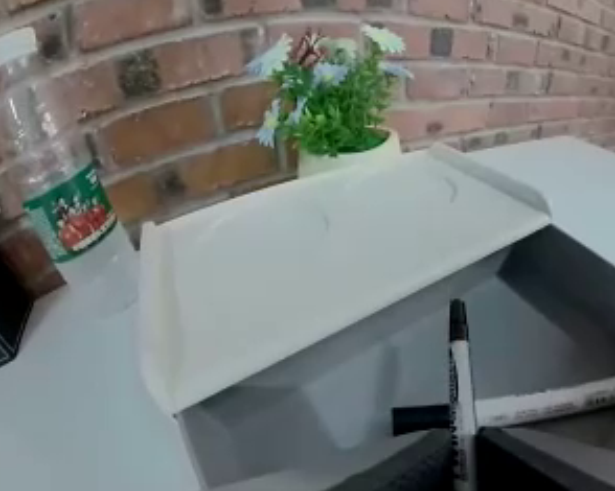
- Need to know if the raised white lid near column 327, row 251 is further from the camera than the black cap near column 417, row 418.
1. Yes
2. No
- 1
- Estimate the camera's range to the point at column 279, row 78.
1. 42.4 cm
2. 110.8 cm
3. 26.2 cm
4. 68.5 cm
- 3
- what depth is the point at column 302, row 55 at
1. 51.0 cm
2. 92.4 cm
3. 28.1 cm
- 3
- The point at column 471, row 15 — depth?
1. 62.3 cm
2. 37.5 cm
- 2
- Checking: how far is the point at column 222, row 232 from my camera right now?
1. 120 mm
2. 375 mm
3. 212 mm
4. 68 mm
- 3
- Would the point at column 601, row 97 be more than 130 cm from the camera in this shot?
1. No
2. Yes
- 1
